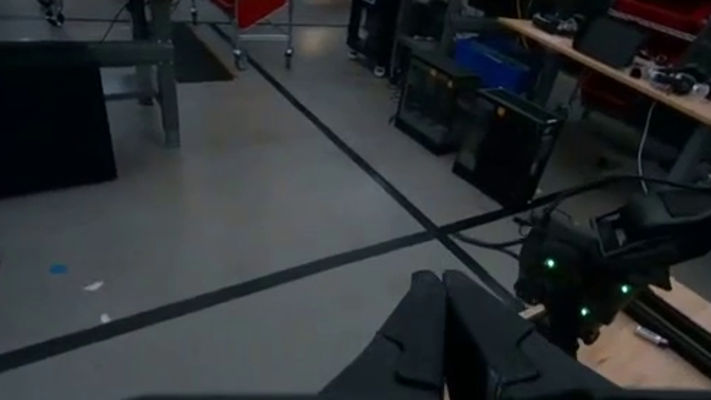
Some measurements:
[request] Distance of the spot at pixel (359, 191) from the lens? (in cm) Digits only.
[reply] 251.9
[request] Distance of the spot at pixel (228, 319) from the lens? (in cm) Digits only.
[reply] 168.2
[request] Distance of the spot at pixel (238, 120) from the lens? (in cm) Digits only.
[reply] 300.3
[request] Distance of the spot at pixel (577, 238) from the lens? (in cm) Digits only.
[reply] 47.1
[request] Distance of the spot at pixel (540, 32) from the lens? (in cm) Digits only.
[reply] 303.2
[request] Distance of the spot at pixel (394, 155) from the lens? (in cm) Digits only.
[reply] 291.3
